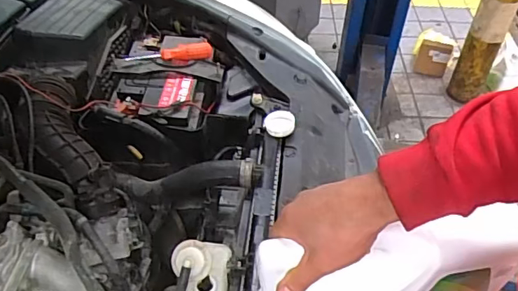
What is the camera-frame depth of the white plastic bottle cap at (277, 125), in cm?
86.1
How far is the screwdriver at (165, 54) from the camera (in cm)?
96.0
